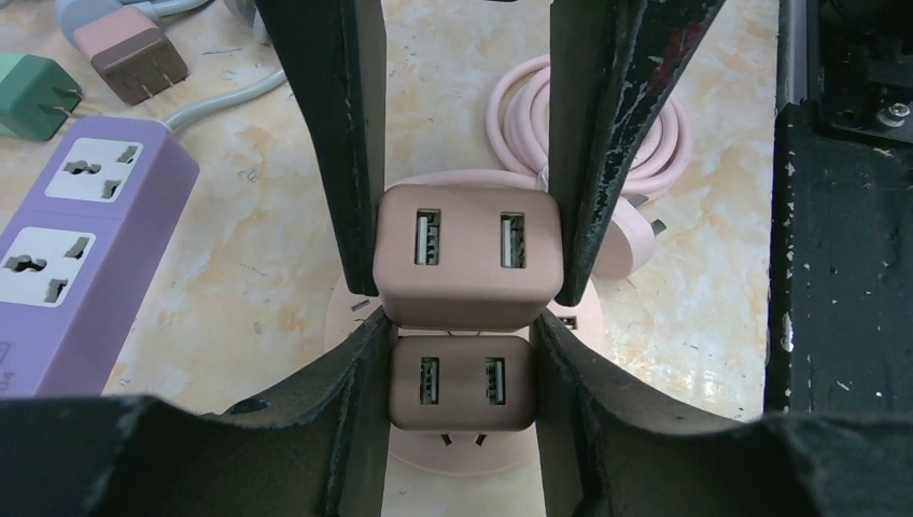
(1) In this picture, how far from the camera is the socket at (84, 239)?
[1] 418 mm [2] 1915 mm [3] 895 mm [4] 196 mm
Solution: [4]
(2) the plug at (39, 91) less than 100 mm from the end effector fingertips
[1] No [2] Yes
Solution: [1]
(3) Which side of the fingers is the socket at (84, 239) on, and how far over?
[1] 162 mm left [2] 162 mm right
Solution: [1]
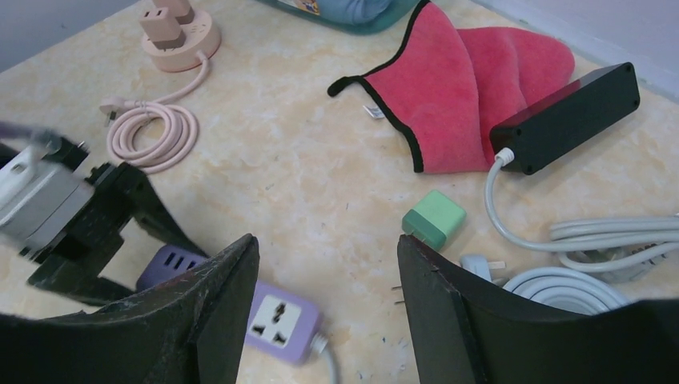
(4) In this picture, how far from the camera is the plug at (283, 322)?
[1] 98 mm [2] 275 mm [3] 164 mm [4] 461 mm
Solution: [2]
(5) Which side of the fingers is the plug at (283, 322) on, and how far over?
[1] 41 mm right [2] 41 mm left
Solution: [2]
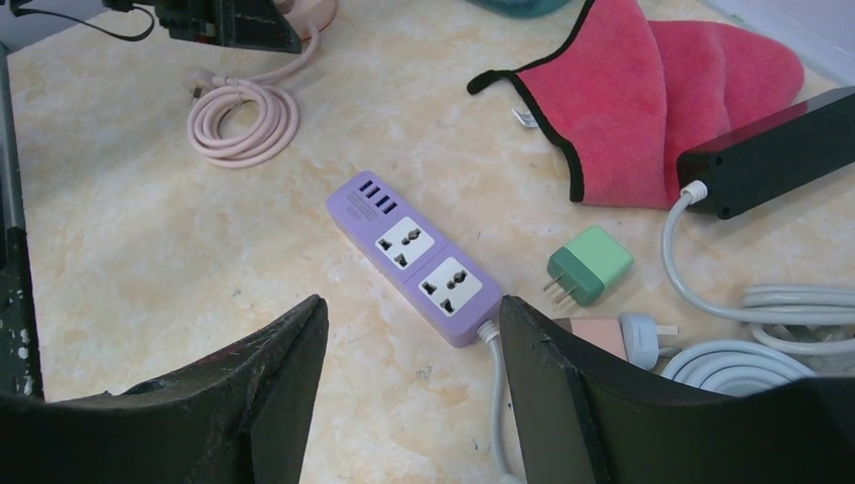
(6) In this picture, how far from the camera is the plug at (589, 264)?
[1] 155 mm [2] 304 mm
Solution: [2]
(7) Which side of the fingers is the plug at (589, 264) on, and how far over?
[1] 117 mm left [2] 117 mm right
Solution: [2]
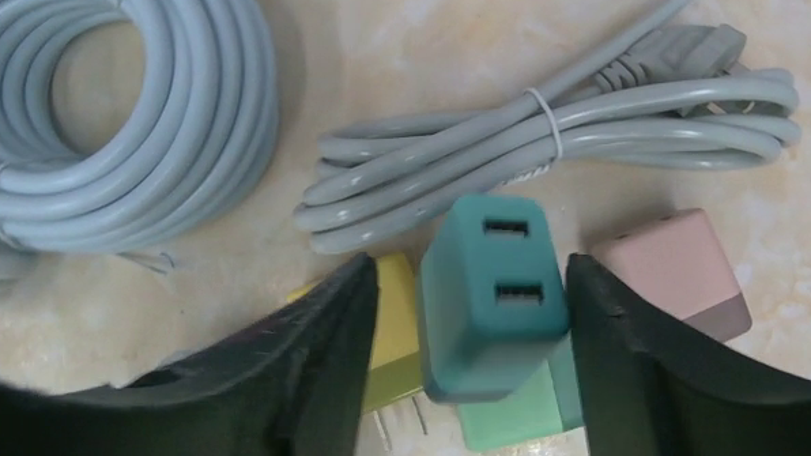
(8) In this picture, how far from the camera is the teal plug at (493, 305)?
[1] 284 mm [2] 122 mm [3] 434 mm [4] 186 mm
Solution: [2]
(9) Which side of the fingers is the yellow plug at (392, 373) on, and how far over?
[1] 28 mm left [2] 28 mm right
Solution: [1]
